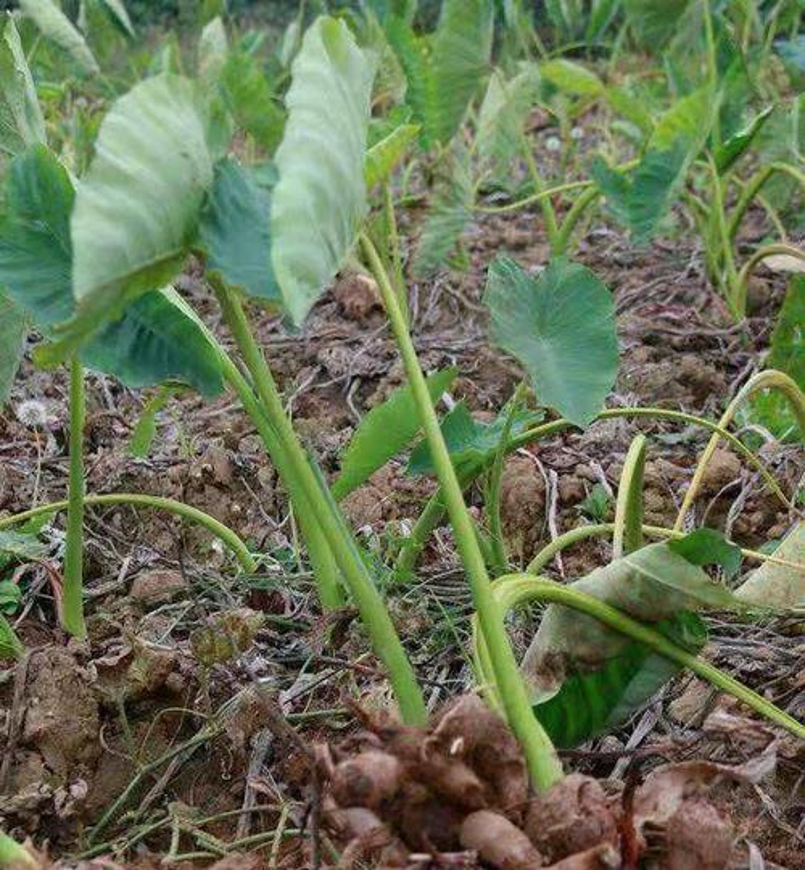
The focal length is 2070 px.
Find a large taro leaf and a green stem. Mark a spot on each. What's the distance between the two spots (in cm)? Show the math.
Large taro leaf: pixel (319, 165), depth ≈ 138.7 cm
Green stem: pixel (467, 550), depth ≈ 149.7 cm
Difference in the image plane ≈ 28.3 cm
Depth difference = 149.7 − 138.7 = 11.0 cm
Total distance = √(difference in the image plane² + depth difference²) = √(28.3² + 11.0²) = 30.4 cm
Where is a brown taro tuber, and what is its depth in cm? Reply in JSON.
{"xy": [570, 817], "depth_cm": 133.1}
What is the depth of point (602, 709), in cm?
165.1
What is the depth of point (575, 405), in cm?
178.2
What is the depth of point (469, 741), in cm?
136.0
